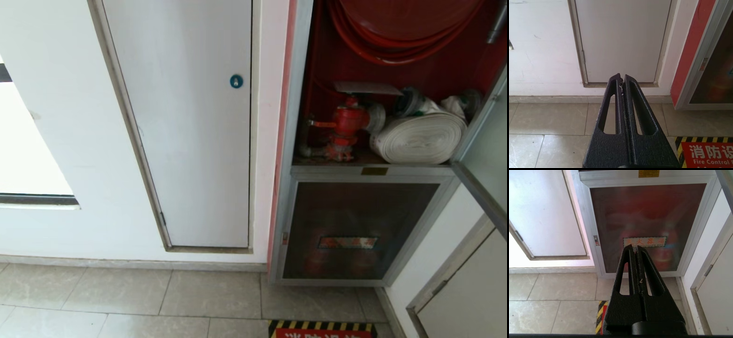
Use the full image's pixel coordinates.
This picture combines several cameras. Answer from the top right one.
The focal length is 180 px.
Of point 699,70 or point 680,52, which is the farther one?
point 680,52

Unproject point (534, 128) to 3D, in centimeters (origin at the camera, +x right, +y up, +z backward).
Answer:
(-65.4, -33.7, -130.2)

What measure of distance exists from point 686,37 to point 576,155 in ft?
3.307

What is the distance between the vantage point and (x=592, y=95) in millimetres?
1425

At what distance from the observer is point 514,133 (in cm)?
127.1

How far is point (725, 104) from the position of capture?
1252 mm

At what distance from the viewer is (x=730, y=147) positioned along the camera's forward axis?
1.250 metres

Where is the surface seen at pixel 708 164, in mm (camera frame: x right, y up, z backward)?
(543, -509, -1164)

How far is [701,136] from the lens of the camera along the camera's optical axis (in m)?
1.296

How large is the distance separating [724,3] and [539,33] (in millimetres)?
927

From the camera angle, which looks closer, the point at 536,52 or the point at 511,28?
the point at 511,28

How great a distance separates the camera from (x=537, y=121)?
4.402 feet

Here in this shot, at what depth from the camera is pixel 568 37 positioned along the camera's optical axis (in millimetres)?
1049

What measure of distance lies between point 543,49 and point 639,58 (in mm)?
620

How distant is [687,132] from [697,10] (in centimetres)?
80.7

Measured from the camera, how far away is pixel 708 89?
1.145 metres

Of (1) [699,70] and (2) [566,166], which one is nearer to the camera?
(1) [699,70]
